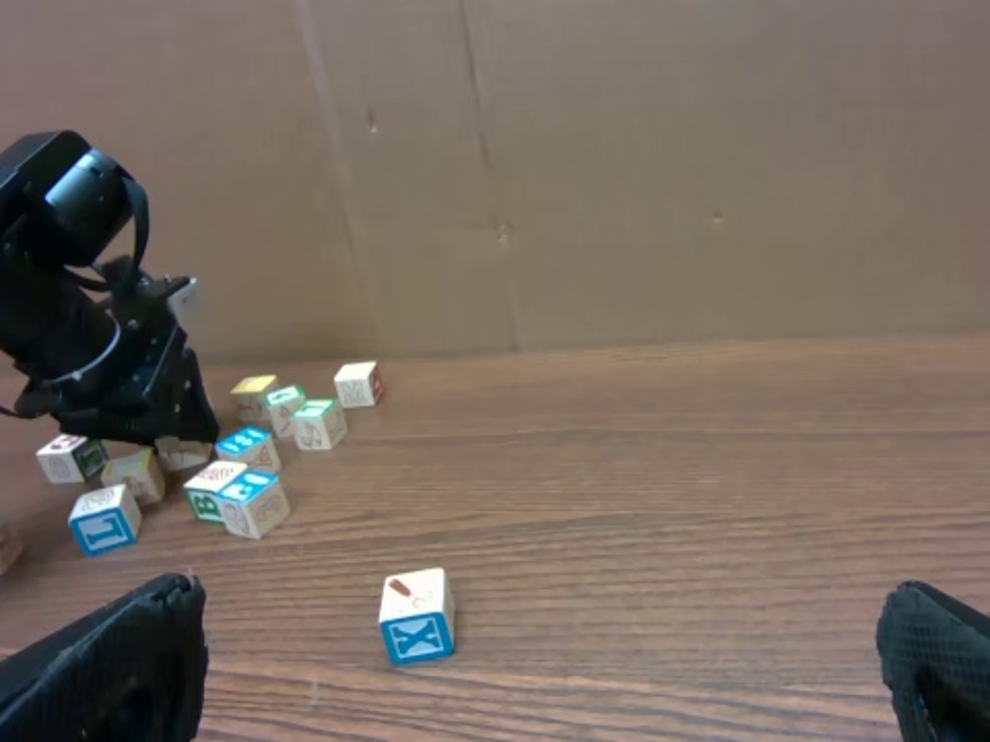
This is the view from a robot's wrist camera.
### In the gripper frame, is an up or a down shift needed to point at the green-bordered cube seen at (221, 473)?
down

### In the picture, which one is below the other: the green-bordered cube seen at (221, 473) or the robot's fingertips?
the robot's fingertips

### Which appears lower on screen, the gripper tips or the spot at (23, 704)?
the spot at (23, 704)

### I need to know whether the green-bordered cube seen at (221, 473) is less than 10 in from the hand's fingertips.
no

